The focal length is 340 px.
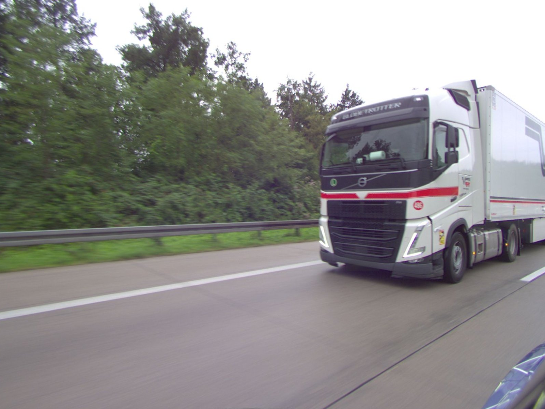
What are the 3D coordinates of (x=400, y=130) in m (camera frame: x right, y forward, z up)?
(2.92, 7.92, 1.63)

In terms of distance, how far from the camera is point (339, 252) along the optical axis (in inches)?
286

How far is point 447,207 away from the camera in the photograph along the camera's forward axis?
6.30 meters

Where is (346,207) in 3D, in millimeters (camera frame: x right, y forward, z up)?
(1531, 7129, -66)

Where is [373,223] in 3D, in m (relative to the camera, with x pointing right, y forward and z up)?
(1.97, 6.78, -0.36)

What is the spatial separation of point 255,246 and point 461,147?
21.3 ft

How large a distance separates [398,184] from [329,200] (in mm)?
1633

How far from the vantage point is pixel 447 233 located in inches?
245

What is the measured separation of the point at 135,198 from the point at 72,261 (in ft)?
19.8

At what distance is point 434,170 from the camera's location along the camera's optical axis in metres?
6.00

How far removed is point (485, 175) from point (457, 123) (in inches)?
61.3

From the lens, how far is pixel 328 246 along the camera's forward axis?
7.62 metres

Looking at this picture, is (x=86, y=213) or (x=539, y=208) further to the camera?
(x=86, y=213)

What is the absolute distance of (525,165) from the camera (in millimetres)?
9542

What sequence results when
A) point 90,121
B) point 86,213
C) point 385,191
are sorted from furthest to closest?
point 90,121, point 86,213, point 385,191

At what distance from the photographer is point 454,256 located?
253 inches

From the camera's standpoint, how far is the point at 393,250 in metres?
6.35

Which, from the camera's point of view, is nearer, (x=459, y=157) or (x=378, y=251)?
(x=459, y=157)

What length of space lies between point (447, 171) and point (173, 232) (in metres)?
7.08

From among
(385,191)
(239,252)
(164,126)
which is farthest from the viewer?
(164,126)

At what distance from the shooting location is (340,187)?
286 inches

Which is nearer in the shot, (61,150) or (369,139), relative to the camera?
(369,139)

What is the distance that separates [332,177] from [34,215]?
973cm
